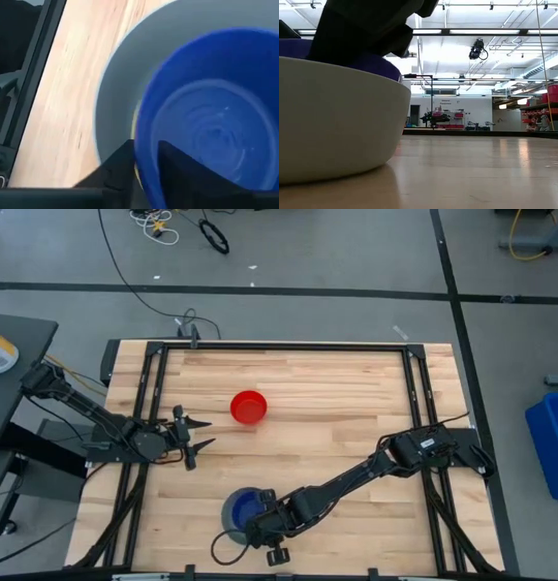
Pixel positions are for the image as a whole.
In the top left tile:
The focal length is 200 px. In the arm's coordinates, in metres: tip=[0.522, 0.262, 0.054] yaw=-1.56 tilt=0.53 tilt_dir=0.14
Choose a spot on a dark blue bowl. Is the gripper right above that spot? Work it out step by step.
Dark blue bowl: at (213, 130)
Spot straight below the gripper: (148, 147)
Error right in the image ≈ 0.045 m
Error up in the image ≈ 0.012 m
Image right, in the arm's axes = (cos(yaw), sin(yaw)) = (cos(-1.56), sin(-1.56)) = (0.011, -1.000)
Image up, in the arm's axes = (-sin(yaw), cos(yaw)) = (1.000, 0.011)
Move = error right × image right + error up × image up = 0.045 × (0.011, -1.000) + 0.012 × (1.000, 0.011) = (0.012, -0.045) m
New position = tip + move = (0.522, 0.262) + (0.012, -0.045) = (0.534, 0.217) m
Length of the move = √(0.012² + (-0.045)²) = 0.047 m
Lined up (within 0.02 m)? 0.047 ≥ 0.02, so no
